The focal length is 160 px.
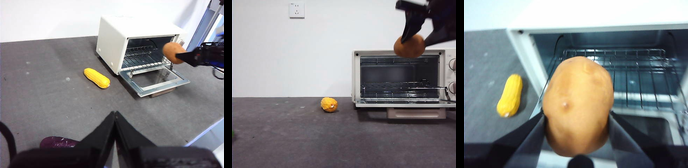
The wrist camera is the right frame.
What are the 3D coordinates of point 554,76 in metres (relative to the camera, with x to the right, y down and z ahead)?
(-0.020, -0.006, 0.127)

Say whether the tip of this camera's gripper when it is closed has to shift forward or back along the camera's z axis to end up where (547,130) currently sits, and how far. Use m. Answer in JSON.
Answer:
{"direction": "back", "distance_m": 0.019}

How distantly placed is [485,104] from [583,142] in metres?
0.397

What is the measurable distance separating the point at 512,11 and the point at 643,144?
2.490ft

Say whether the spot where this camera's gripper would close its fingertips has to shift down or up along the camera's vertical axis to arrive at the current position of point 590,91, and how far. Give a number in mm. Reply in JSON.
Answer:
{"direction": "up", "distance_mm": 21}

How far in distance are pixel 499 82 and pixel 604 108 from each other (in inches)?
17.37

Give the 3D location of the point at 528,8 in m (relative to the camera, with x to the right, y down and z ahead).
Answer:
(-0.097, -0.143, 0.302)

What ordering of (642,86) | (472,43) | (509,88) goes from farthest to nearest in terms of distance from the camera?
(472,43) > (509,88) > (642,86)

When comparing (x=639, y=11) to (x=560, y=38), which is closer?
(x=639, y=11)

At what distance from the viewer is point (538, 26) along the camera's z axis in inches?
9.51

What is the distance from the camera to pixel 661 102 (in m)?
0.314

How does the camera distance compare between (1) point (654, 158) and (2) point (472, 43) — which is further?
(2) point (472, 43)

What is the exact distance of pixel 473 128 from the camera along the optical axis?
365mm

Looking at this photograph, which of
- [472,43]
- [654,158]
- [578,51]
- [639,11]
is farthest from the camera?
[472,43]

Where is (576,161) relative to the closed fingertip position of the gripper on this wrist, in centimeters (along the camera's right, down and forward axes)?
(-0.2, 4.2, 0.4)

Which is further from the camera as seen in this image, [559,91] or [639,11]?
[639,11]

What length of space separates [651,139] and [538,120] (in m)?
0.070

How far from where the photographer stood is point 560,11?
271 millimetres

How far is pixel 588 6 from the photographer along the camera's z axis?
27.1 centimetres

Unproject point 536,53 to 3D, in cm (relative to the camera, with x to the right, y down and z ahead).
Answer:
(-7.6, -5.5, 28.6)

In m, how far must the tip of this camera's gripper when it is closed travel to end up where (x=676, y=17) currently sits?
0.186

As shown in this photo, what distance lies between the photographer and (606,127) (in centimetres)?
11.9

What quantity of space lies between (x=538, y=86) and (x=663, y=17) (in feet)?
0.858

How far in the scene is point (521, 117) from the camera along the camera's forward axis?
37.1 cm

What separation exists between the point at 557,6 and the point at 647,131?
0.295 metres

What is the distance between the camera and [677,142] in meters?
0.293

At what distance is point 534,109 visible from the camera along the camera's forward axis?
344 millimetres
